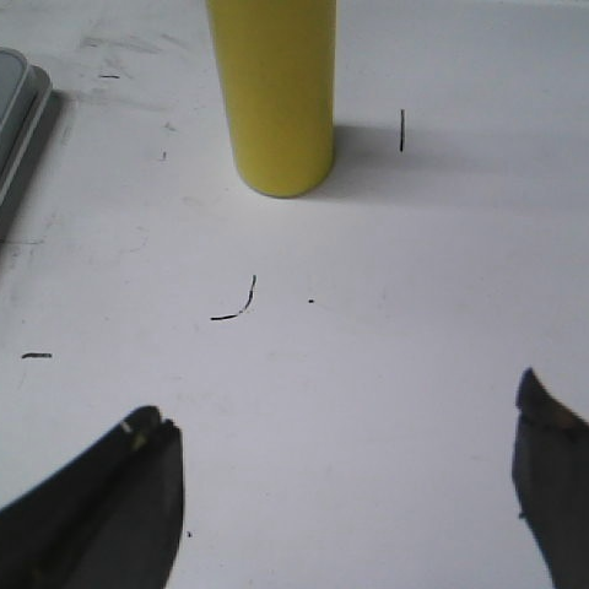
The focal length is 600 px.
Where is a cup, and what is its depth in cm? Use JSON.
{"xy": [275, 46], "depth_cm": 27.8}
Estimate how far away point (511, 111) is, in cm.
42.1
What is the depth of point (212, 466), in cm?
29.6
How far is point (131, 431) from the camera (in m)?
0.099
